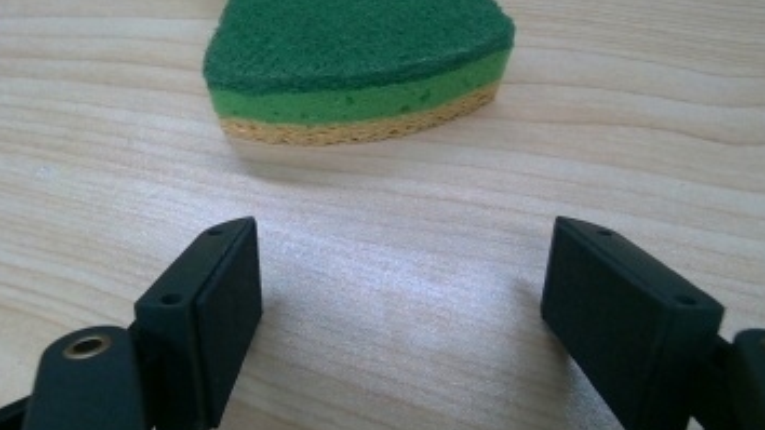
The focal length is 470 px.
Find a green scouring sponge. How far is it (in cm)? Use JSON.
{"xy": [353, 57], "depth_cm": 10.9}
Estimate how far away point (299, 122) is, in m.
0.117
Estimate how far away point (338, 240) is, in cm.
11.6
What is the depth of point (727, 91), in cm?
14.0
